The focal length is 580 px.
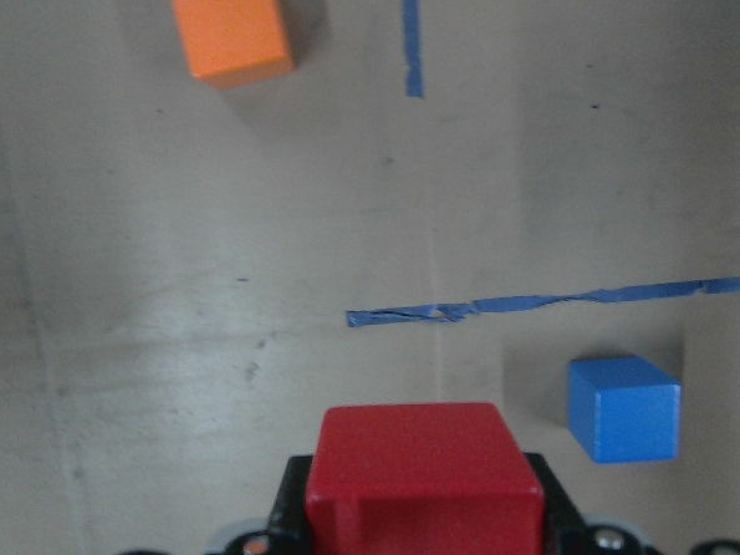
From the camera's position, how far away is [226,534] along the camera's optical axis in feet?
1.321

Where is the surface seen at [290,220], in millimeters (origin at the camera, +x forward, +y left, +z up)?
(362, 50, 35)

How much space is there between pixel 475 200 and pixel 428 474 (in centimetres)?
25.7

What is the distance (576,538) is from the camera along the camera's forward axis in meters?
0.113

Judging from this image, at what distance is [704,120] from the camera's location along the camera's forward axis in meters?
0.354

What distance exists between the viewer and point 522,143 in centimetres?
35.5

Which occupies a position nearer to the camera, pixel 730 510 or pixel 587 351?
pixel 587 351

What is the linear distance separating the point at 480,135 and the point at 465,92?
0.088ft

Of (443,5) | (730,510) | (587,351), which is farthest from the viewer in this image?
(730,510)

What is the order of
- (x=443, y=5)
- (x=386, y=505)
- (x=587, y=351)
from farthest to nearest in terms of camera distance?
(x=587, y=351) → (x=443, y=5) → (x=386, y=505)

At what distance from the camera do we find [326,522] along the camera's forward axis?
121 mm

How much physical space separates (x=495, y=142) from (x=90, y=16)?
0.251m

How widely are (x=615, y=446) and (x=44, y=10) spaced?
1.381ft

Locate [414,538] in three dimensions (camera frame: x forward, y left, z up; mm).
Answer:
(122, -9, -55)

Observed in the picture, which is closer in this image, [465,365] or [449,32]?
[449,32]

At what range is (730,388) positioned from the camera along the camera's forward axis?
38.8 centimetres

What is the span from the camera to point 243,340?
37.6 cm

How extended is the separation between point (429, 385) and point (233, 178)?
0.602ft

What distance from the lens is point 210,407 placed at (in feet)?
1.263

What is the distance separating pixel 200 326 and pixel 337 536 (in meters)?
0.274

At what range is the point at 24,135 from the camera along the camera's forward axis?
35.0 centimetres

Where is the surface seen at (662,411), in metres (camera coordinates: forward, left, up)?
(0.335, -0.170, -0.078)

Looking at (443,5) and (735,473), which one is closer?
(443,5)
